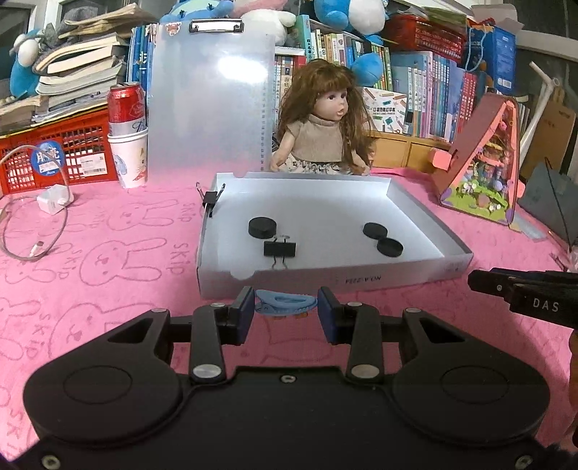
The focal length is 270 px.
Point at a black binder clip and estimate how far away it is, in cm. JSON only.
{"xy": [280, 248], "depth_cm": 28.4}
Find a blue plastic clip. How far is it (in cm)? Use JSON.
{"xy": [285, 303], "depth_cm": 15.8}
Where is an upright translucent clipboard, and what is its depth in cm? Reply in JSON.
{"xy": [210, 101], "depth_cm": 42.3}
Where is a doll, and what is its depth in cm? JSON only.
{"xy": [322, 123], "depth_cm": 44.9}
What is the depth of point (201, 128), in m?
0.432
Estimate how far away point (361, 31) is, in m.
0.501
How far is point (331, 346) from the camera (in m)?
0.199
